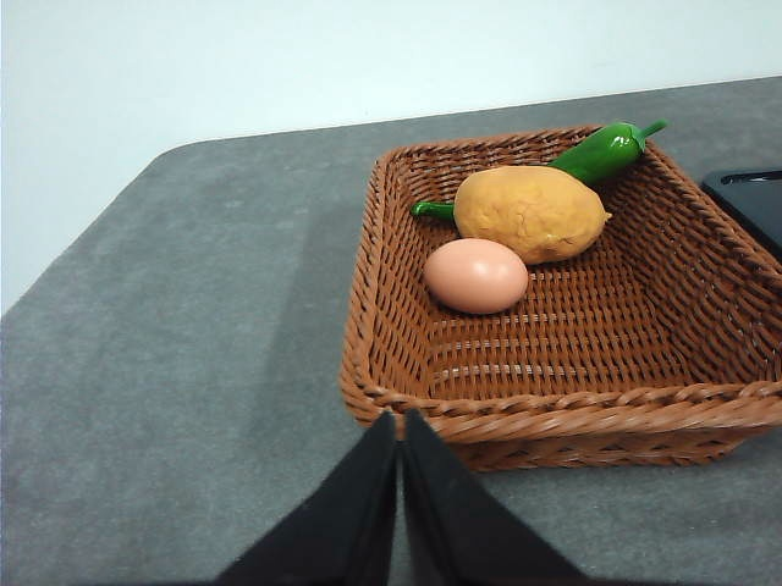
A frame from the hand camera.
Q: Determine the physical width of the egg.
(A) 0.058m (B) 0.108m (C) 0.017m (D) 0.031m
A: A
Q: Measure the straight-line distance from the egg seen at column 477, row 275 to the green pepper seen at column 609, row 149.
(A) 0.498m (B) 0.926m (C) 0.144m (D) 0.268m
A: C
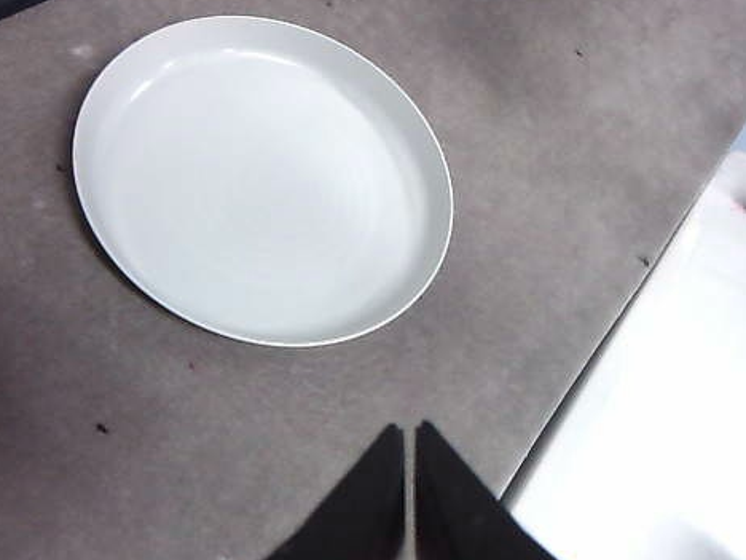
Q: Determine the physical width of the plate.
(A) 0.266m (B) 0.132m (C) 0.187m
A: C
